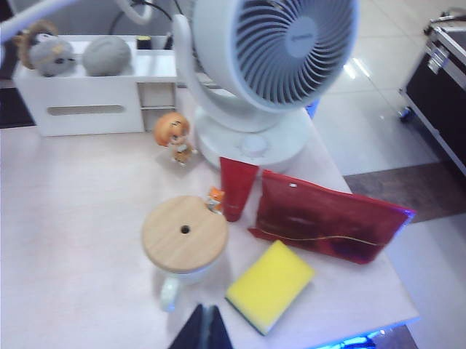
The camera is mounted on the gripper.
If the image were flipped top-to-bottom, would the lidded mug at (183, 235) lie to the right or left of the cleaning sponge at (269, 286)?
left
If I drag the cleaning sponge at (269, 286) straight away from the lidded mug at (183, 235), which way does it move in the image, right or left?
right
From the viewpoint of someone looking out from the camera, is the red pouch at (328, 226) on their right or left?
right
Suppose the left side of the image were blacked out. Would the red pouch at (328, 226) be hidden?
no
